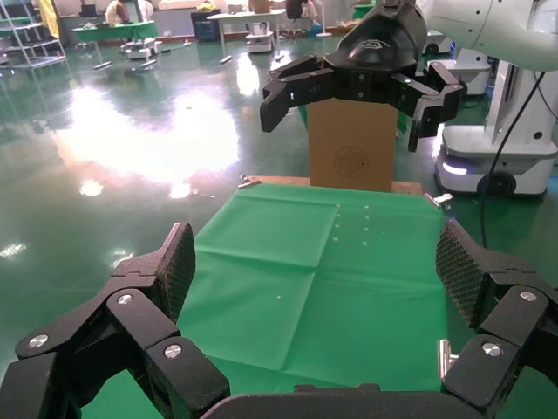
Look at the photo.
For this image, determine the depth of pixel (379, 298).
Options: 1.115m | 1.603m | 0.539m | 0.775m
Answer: 0.775m
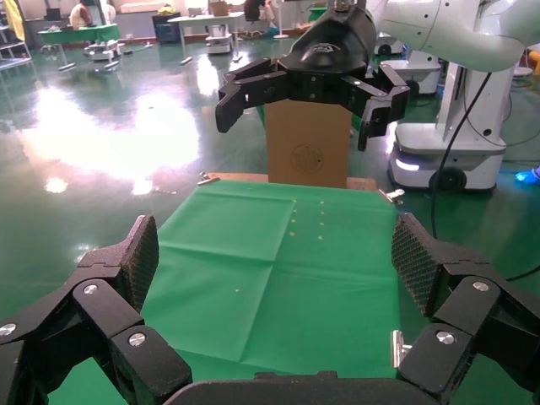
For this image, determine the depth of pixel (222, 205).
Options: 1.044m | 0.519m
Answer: 1.044m
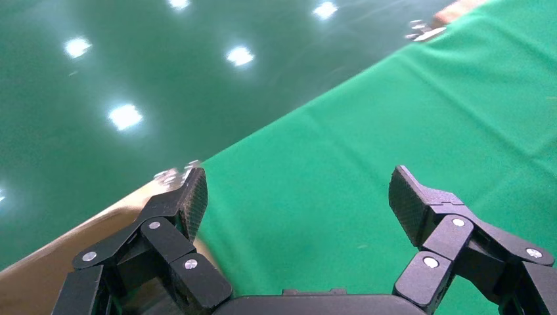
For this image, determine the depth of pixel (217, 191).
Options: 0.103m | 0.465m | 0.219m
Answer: 0.465m
